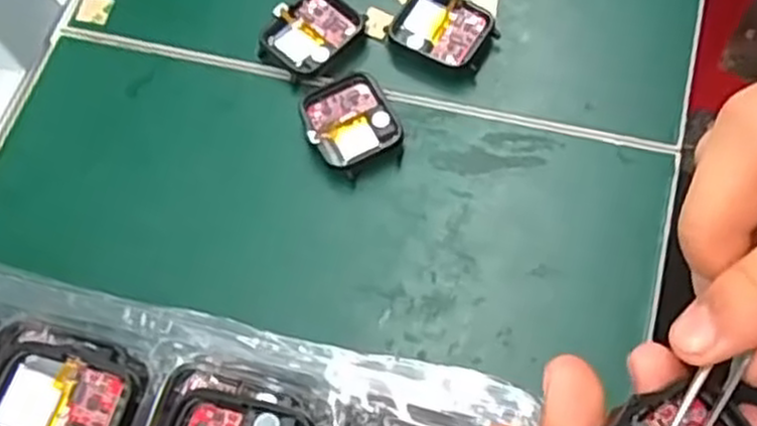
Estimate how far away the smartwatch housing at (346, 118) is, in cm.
34.7
